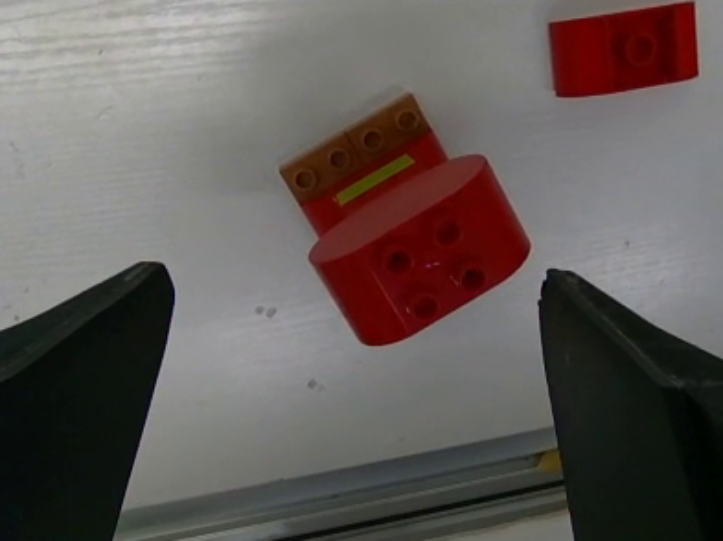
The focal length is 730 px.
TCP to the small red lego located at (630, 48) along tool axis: 15.5 cm.
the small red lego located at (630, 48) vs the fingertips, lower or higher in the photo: Higher.
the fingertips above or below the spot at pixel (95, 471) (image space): Above.
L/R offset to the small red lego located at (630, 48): 10.9 cm to the right.
